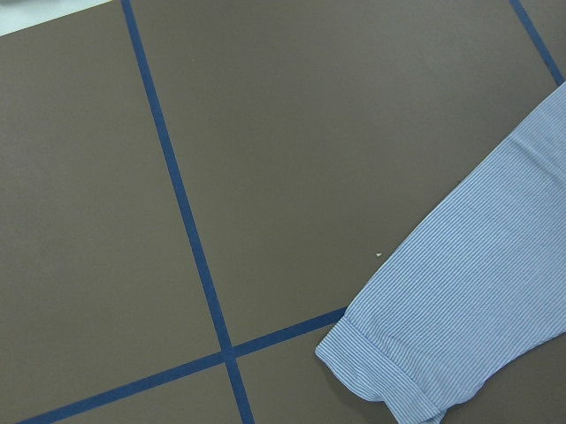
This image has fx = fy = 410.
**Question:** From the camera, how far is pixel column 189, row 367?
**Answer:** 36.2 cm

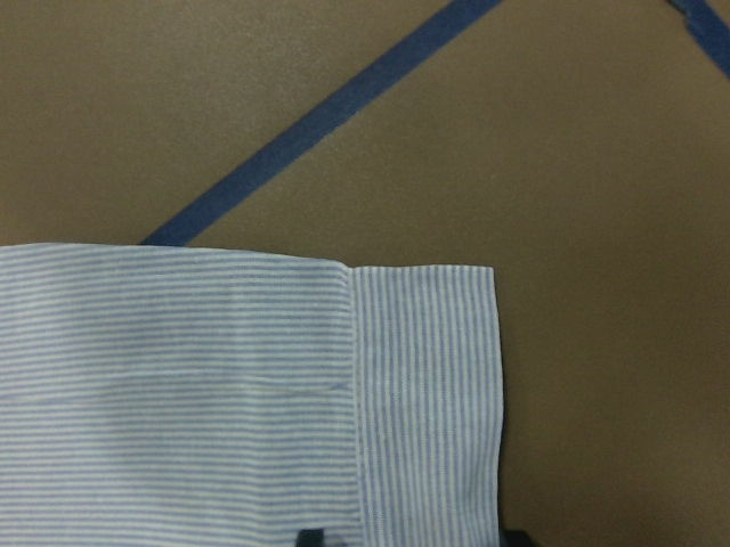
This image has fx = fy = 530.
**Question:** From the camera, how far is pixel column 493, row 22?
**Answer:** 16.6 cm

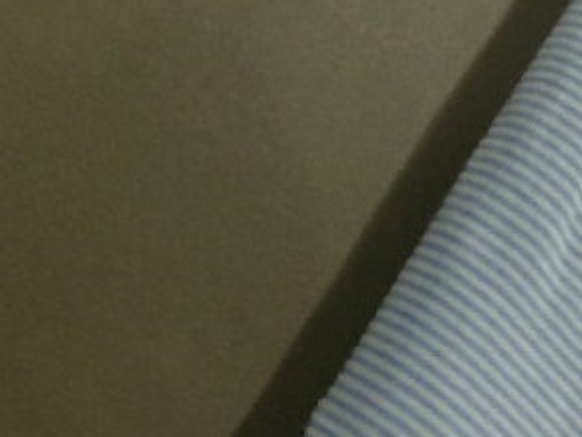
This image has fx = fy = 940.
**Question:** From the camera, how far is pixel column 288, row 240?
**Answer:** 15.4 cm

